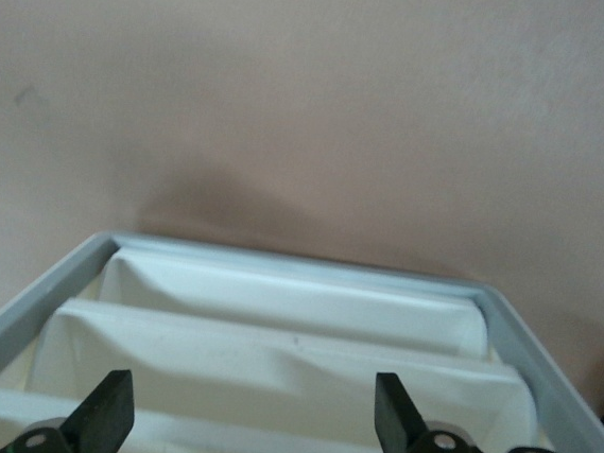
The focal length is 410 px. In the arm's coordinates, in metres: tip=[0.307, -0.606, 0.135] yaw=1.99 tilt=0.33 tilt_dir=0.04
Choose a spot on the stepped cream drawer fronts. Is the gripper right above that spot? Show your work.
Stepped cream drawer fronts: at (288, 352)
Where the gripper would land: (288, 257)
Offset right in the image ≈ 0.008 m
Offset up in the image ≈ -0.019 m
Image right, in the arm's axes = (cos(yaw), sin(yaw)) = (cos(1.99), sin(1.99)) = (-0.407, 0.913)
Image up, in the arm's axes = (-sin(yaw), cos(yaw)) = (-0.913, -0.407)
Move = offset right · image right + offset up · image up = 0.008 · (-0.407, 0.913) + (-0.019) · (-0.913, -0.407) = (0.014, 0.015) m
Goal = tip + move = (0.307, -0.606) + (0.014, 0.015) = (0.321, -0.591) m
Distance to move = √(0.014² + 0.015²) = 0.021 m
Lined up (within 0.02 m)? 0.021 ≥ 0.02, so no
